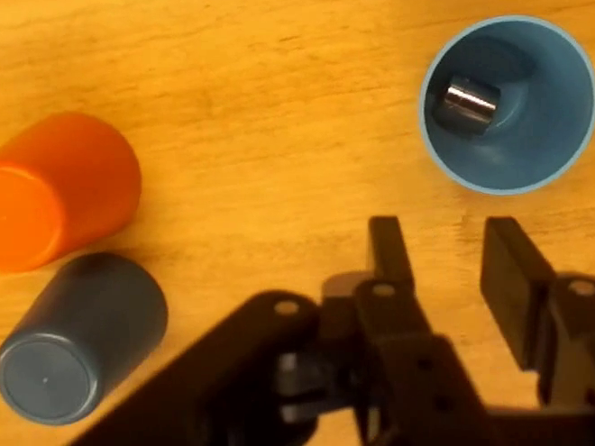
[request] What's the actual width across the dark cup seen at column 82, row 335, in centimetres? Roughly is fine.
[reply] roughly 6 centimetres
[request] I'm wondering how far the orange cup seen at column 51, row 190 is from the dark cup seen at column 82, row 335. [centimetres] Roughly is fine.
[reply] roughly 7 centimetres
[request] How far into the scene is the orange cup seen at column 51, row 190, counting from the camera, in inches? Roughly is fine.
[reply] roughly 12 inches
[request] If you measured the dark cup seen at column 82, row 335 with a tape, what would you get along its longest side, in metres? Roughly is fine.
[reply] roughly 0.10 metres
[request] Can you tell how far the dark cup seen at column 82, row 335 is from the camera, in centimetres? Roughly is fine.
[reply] roughly 32 centimetres
